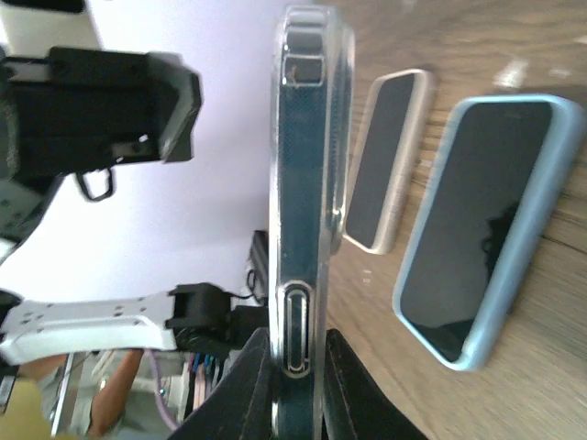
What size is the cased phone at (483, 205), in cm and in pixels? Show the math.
Physical size ≈ 15.1 cm
Endpoints: (425, 346), (529, 95)
Size in pixels = √((529 - 425)² + (346 - 95)²) = 272 px
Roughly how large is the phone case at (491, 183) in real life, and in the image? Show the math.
Physical size ≈ 15.1 cm
Endpoints: (425, 345), (529, 94)
Size in pixels = √((529 - 425)² + (345 - 94)²) = 272 px
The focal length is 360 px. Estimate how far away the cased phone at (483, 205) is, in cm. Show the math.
Depth = focal length × physical size / size in pixels = 360 × 15.1 / 272 = 20.0 cm
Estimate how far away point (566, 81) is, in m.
0.17
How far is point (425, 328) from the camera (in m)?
0.22
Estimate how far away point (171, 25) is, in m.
0.64
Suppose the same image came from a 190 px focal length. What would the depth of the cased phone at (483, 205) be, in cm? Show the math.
Depth = focal length × physical size / size in pixels = 190 × 15.1 / 272 = 10.5 cm
